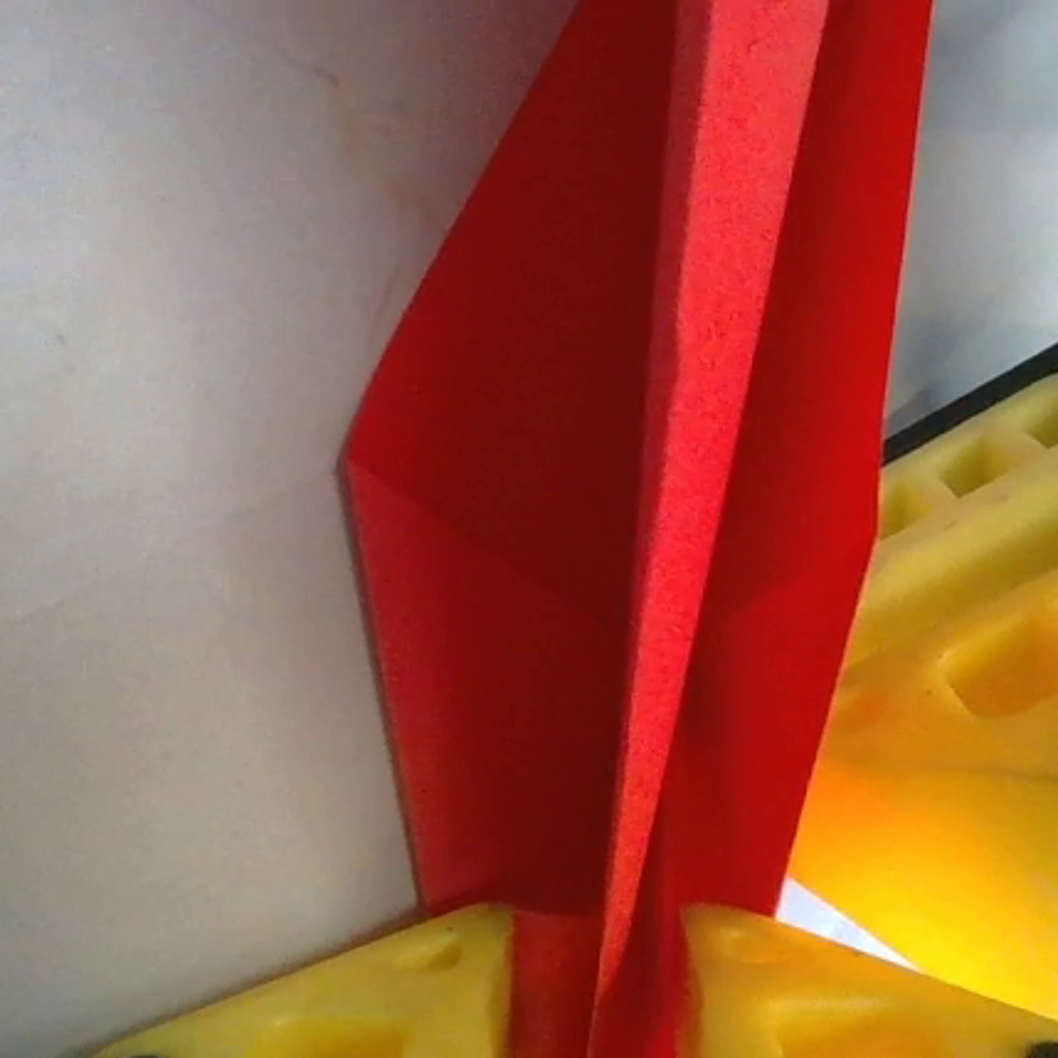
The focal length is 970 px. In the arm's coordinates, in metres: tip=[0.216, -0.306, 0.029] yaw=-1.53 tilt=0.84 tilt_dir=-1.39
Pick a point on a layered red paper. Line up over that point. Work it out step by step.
Layered red paper: at (615, 450)
Spot straight below the gripper: (597, 951)
Gap right in the image ≈ -0.003 m
Gap up in the image ≈ 0.050 m
Image right, in the arm's axes = (cos(yaw), sin(yaw)) = (cos(-1.53), sin(-1.53)) = (0.041, -0.999)
Image up, in the arm's axes = (-sin(yaw), cos(yaw)) = (0.999, 0.041)
Move = gap right × image right + gap up × image up = -0.003 × (0.041, -0.999) + 0.050 × (0.999, 0.041) = (0.050, 0.005) m
Target = tip + move = (0.216, -0.306) + (0.050, 0.005) = (0.266, -0.301) m
Distance to move = √(0.050² + 0.005²) = 0.050 m
Lined up before moving (within 0.02 m)? 0.050 ≥ 0.02, so no
